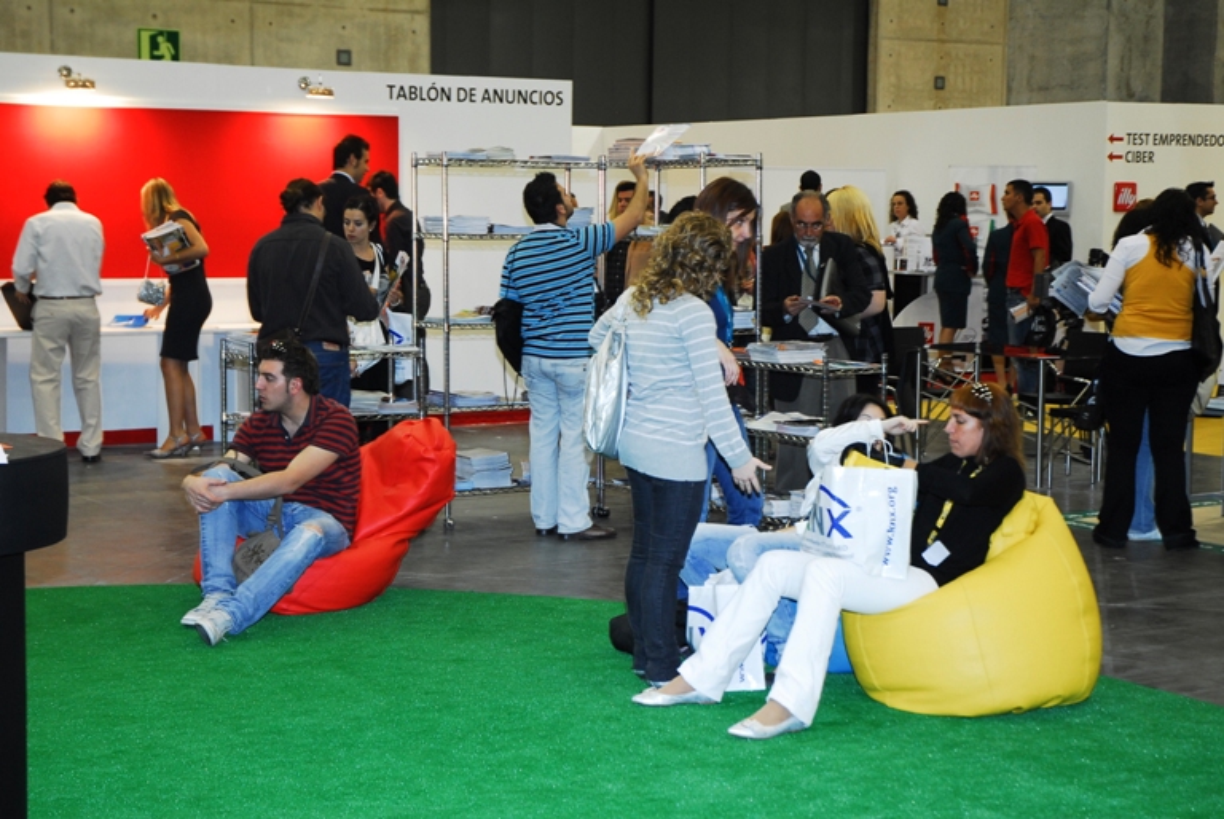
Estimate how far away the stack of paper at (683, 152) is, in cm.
695.7
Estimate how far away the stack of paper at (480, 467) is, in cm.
738.7
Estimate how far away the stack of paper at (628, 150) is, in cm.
714.5
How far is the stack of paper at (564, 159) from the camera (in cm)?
737.1
